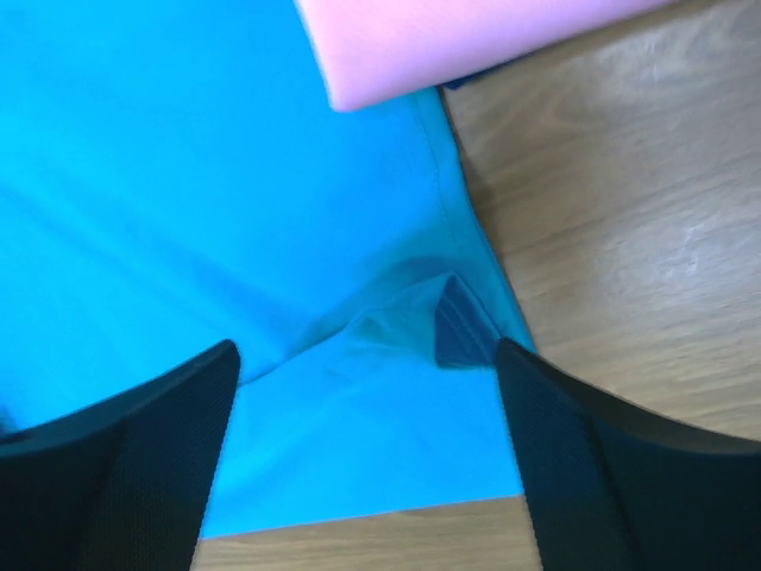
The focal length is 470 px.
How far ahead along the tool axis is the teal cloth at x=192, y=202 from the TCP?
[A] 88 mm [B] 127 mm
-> A
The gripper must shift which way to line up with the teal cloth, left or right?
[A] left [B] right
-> A
